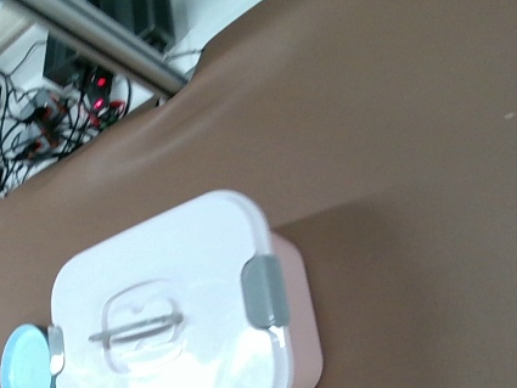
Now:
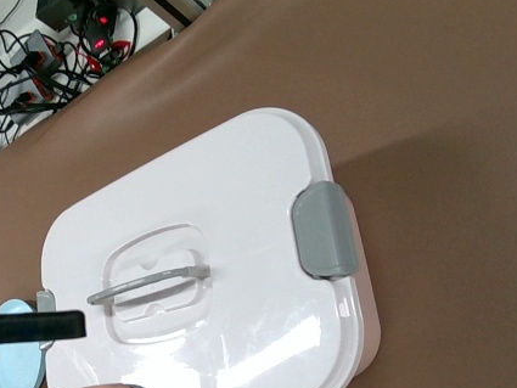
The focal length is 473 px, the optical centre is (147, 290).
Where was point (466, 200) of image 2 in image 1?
[386, 256]
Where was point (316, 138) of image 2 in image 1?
[261, 217]
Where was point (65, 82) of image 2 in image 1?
[68, 133]
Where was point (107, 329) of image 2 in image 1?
[105, 360]
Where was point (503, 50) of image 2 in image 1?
[410, 140]
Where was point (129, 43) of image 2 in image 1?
[124, 102]
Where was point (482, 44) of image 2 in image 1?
[396, 133]
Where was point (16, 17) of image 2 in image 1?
[24, 69]
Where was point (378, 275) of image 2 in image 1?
[322, 314]
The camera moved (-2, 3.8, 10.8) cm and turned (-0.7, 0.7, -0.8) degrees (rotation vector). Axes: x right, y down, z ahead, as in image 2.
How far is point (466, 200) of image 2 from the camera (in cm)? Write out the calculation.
Same point in image 1: (386, 256)
Lens distortion: small
Corrected for the turn = (386, 256) rotated by (0.7, -0.7, 0.8) degrees = (379, 254)
Parallax in x = 379 - 466 = -87 px
Pixels from centre = 379 - 147 = 232 px
Depth = (focal length · move right - pixels from centre · move ahead) / parallax = (473 · (-2) - 232 · 10.8) / (-87) = (-946 - 2505.6) / (-87) = -3451.6 / (-87) = 39.7 cm
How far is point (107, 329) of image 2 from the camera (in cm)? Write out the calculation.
Same point in image 1: (105, 360)
Lens distortion: small
Corrected for the turn = (105, 360) rotated by (0.7, -0.7, 0.8) degrees = (98, 354)
Parallax in y = 354 - 329 = 25 px
Pixels from centre = 354 - 290 = 64 px
Depth = (focal length · move down - pixels from centre · move ahead) / parallax = (473 · 3.8 - 64 · 10.8) / 25 = (1797.4 - 691.2) / 25 = 1106.2 / 25 = 44.2 cm
